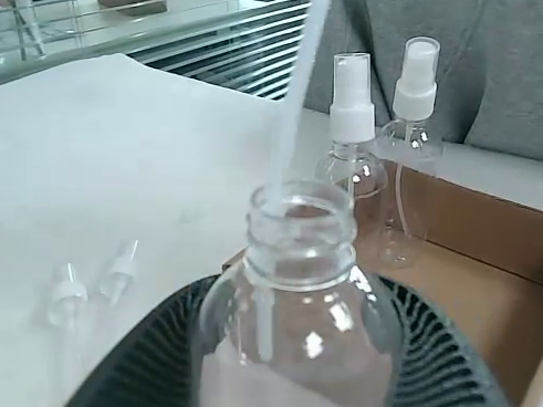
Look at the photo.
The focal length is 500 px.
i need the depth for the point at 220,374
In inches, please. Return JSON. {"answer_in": 3.9}
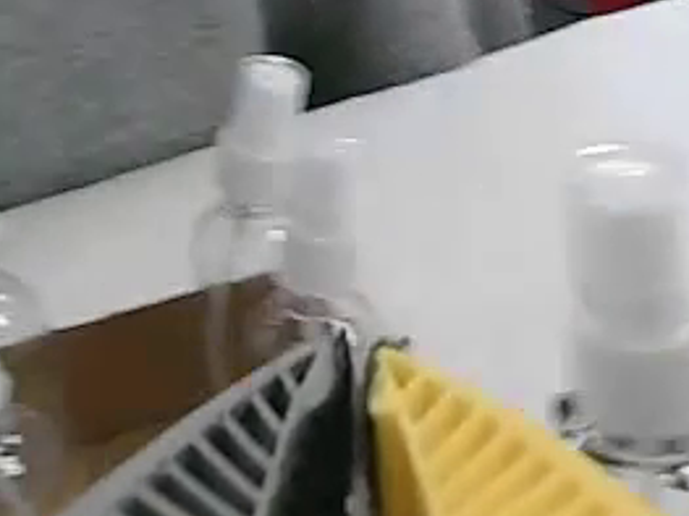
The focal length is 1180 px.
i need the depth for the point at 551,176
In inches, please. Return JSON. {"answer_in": 21.4}
